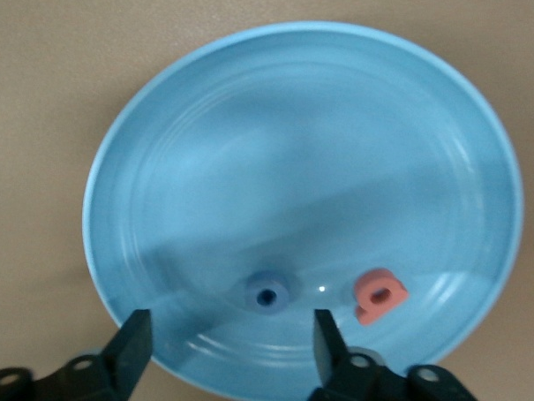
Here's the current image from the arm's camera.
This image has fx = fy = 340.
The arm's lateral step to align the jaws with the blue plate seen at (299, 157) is 3 centimeters right.
